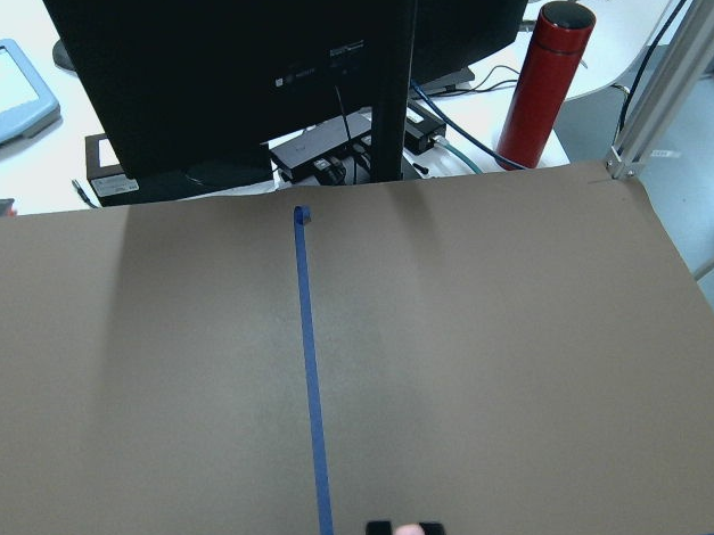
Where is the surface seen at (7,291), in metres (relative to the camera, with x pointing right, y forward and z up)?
(-0.342, 0.516, -0.024)

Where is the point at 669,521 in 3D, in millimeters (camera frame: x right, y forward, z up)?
(245, 410, -200)

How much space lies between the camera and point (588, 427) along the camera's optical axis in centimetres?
45.1

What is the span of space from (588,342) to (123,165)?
490 mm

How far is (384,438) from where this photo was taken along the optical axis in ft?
1.453

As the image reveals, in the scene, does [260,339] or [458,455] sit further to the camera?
[260,339]

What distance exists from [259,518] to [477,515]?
170 mm

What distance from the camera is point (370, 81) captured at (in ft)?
1.994

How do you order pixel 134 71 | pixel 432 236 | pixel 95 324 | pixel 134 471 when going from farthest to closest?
pixel 432 236 → pixel 95 324 → pixel 134 71 → pixel 134 471

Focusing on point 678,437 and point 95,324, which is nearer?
point 678,437

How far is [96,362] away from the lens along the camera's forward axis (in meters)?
0.477

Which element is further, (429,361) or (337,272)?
(337,272)

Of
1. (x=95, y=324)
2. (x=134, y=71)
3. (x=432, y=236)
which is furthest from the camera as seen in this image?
(x=432, y=236)

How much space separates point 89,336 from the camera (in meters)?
0.492

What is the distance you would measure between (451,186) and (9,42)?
76.2 cm

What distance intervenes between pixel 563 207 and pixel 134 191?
0.529 meters

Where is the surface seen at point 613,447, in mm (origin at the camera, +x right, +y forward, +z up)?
(216, 441, -152)

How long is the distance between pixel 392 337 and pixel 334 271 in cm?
9.3

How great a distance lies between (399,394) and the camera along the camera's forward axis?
0.465 m

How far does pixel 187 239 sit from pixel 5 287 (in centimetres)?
17.8

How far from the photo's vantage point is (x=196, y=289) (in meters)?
0.522

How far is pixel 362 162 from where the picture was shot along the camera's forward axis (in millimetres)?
699

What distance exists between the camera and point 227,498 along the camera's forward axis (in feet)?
1.362
